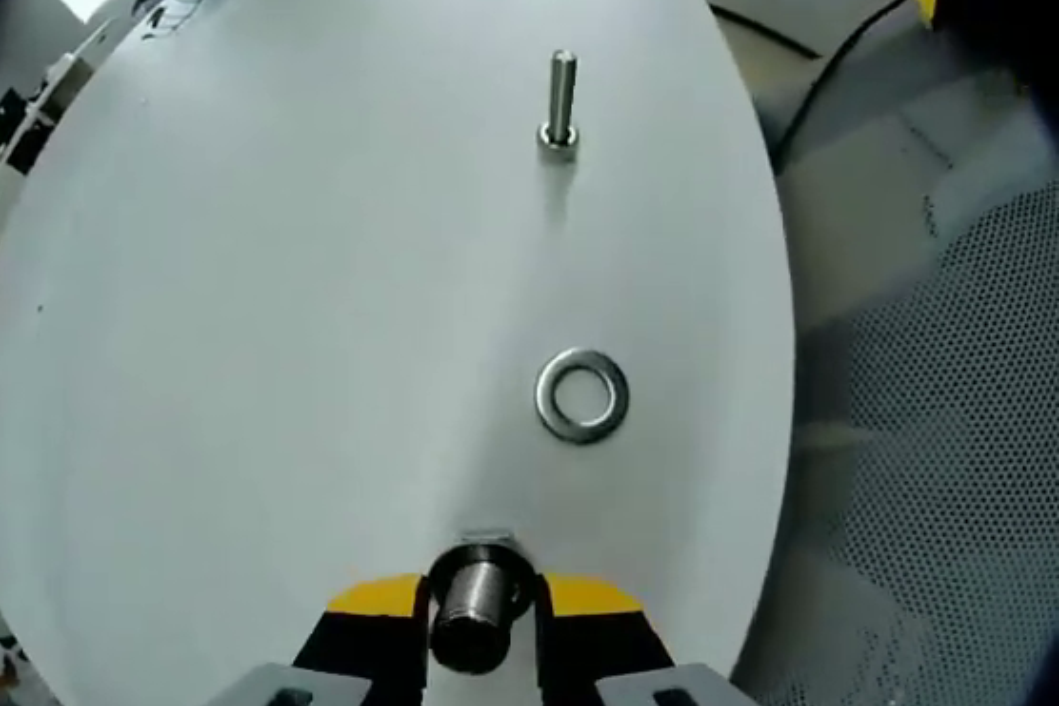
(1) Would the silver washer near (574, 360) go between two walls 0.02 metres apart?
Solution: No.
